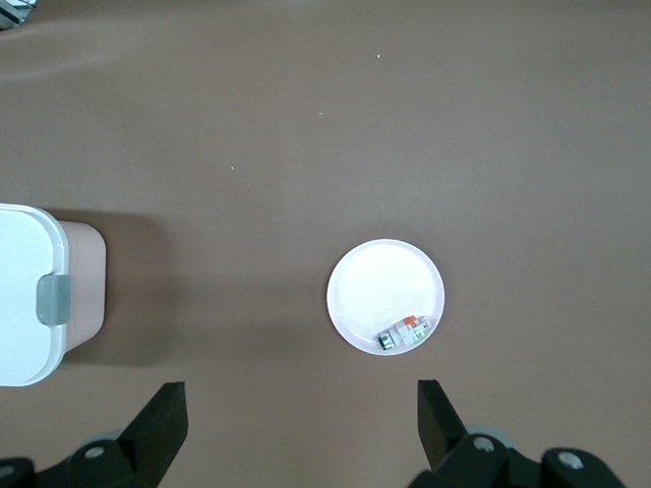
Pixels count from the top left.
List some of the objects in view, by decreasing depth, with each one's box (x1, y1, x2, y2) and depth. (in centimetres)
white round plate: [327, 239, 445, 356], 63.5 cm
white plastic container: [0, 203, 106, 386], 50.5 cm

